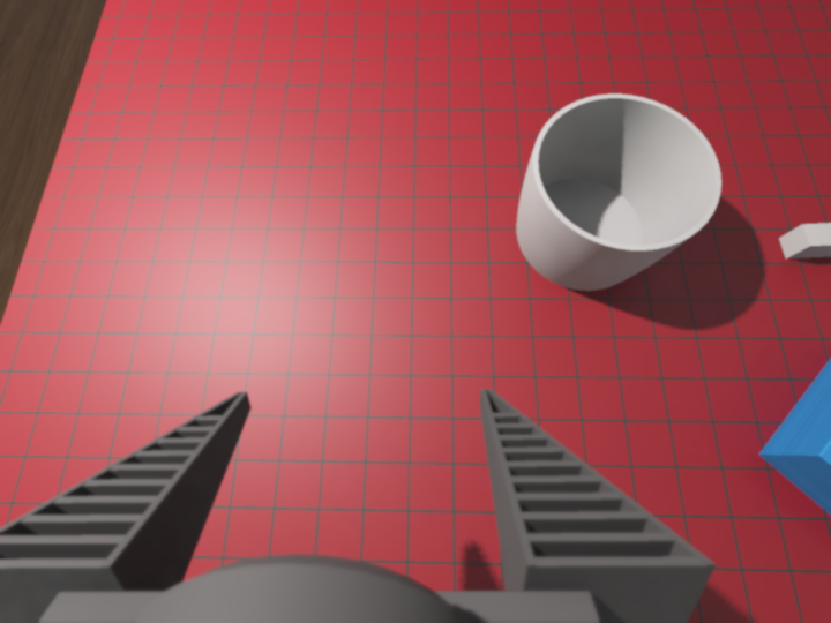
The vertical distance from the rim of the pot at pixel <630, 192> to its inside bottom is 7 centimetres.
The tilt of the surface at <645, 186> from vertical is 6°.
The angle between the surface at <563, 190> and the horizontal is 0°.
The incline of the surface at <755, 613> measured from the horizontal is 0°.
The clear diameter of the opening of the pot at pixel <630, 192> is 10 centimetres.
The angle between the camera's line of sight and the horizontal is 72°.
